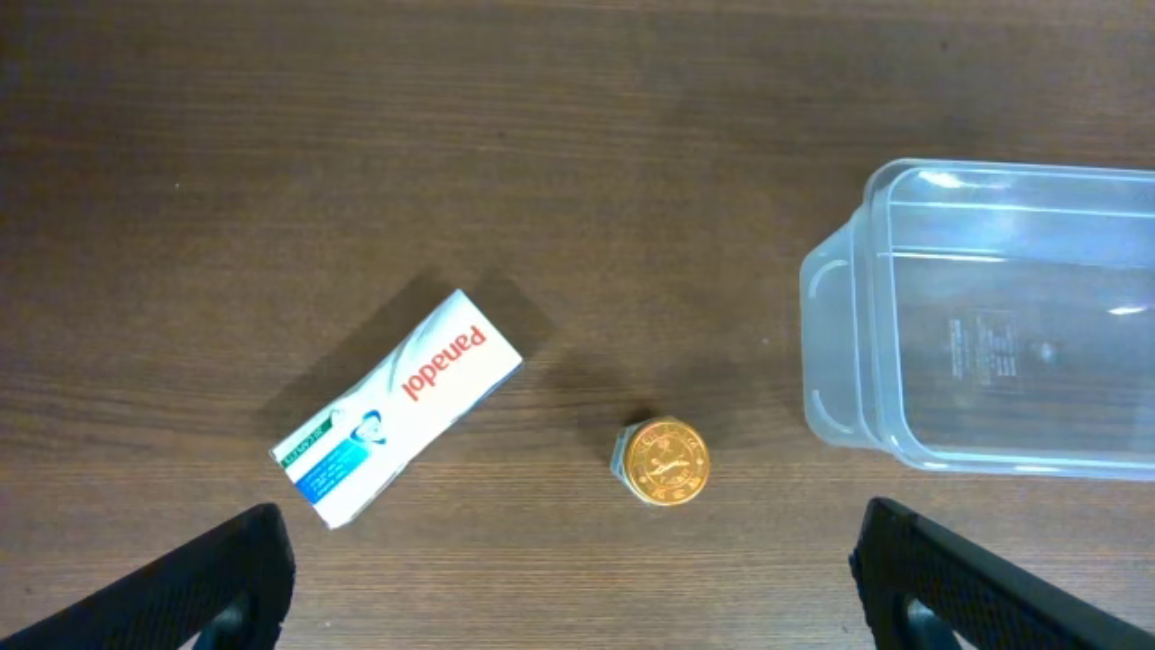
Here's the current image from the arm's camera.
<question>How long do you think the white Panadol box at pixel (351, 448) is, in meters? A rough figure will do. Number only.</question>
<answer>0.12</answer>
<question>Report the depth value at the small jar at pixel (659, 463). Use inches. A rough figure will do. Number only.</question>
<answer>11</answer>
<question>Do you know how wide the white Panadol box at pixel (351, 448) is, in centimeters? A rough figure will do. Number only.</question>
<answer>4</answer>
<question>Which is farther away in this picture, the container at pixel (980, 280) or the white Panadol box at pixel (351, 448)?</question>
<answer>container</answer>
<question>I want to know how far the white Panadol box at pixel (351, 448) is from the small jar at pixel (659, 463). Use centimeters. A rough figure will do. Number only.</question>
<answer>15</answer>
